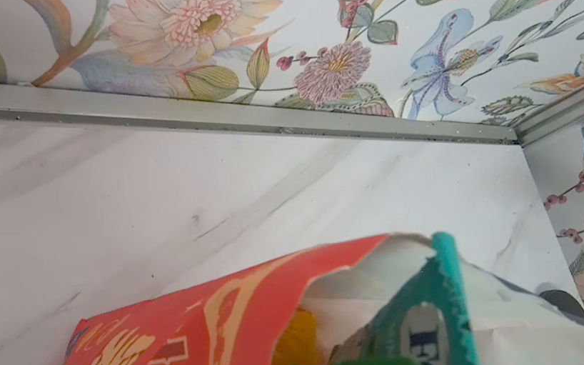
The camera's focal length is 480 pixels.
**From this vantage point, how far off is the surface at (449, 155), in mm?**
686 millimeters

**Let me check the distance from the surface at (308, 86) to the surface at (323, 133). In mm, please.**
51 millimeters

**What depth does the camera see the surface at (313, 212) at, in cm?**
49.1 centimeters

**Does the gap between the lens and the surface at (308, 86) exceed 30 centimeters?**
yes

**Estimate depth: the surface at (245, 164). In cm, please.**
45.8 centimeters

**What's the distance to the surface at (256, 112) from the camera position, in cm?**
51.5 centimeters

